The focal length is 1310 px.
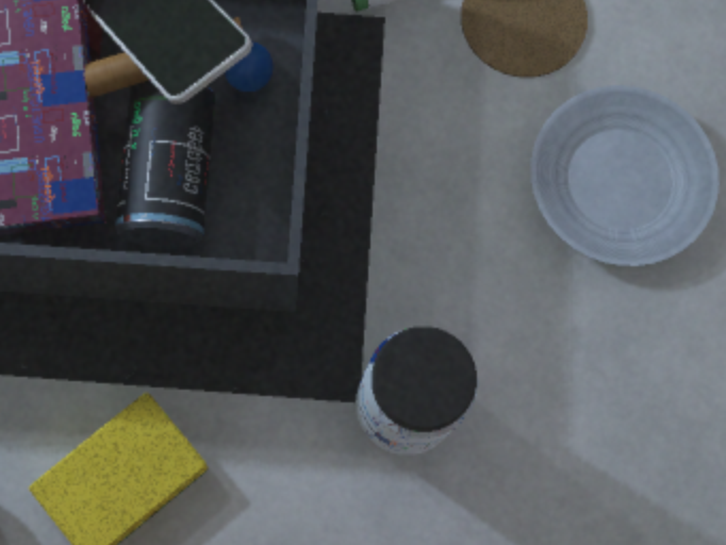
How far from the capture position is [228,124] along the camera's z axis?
3.426 feet

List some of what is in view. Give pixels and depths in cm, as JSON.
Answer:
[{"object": "plate", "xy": [624, 175], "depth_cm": 105.8}, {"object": "phone", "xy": [167, 24], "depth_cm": 95.2}]

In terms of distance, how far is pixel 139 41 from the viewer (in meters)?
0.951

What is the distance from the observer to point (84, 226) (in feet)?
3.334

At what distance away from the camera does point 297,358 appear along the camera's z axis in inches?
39.58

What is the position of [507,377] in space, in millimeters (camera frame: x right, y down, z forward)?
(112, 82, 1016)

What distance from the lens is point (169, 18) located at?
0.955 meters

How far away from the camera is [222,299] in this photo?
984mm

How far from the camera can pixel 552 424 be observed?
100.9 cm

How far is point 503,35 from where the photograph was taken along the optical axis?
1.080 meters
